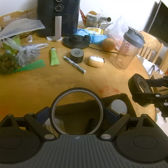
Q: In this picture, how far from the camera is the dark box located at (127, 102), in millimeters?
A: 246 millimeters.
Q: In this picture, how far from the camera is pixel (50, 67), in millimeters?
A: 341 millimeters.
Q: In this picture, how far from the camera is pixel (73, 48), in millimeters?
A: 434 millimeters.
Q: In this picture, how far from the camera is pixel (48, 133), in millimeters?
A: 62 millimeters.
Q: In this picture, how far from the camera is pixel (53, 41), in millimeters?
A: 440 millimeters.
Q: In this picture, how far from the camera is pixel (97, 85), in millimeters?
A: 334 millimeters.
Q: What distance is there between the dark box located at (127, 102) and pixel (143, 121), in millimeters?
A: 179 millimeters.
